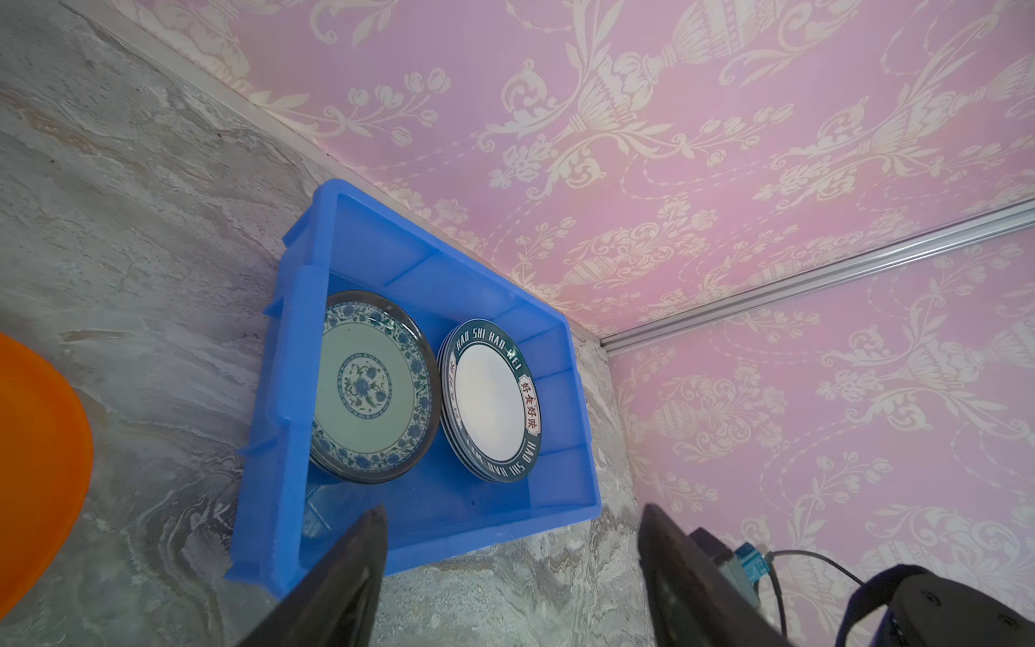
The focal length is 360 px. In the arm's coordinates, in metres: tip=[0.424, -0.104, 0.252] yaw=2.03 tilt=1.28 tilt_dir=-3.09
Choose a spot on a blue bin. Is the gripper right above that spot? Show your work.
Blue bin: pixel (353, 248)
Going straight down, the gripper lands at: (180, 563)
Gap right in the image ≈ 0.017 m
Gap up in the image ≈ 0.217 m
Image right, in the arm's axes = (cos(yaw), sin(yaw)) = (cos(2.03), sin(2.03)) = (-0.443, 0.896)
Image up, in the arm's axes = (-sin(yaw), cos(yaw)) = (-0.896, -0.443)
Move = gap right × image right + gap up × image up = 0.017 × (-0.443, 0.896) + 0.217 × (-0.896, -0.443) = (-0.202, -0.081) m
Target = tip + move = (0.424, -0.104) + (-0.202, -0.081) = (0.222, -0.185) m
Distance to move = √((-0.202)² + (-0.081)²) = 0.218 m
Lined up (within 0.02 m)? 0.218 ≥ 0.02, so no
